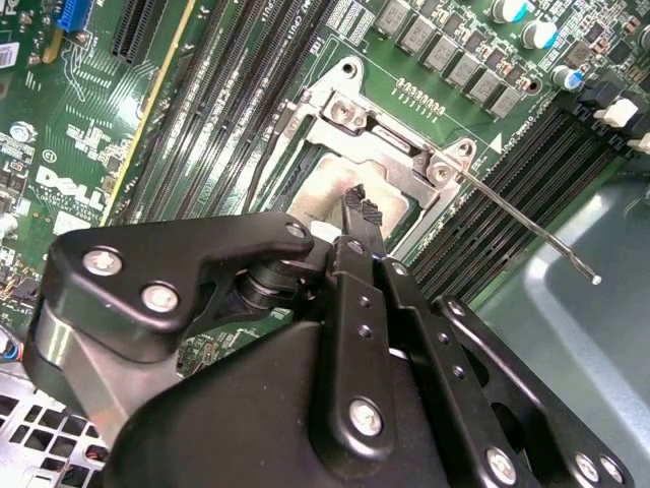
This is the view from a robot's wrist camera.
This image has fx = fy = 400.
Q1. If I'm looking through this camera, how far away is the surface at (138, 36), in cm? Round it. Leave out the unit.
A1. 13

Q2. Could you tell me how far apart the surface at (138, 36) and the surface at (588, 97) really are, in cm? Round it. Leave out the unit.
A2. 15

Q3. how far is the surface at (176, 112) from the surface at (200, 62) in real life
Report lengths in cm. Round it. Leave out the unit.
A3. 2

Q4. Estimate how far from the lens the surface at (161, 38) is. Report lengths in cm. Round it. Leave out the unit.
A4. 14

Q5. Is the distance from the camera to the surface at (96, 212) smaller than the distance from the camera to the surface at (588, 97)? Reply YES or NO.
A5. NO.

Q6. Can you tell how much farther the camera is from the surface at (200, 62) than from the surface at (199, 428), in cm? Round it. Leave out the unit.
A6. 8

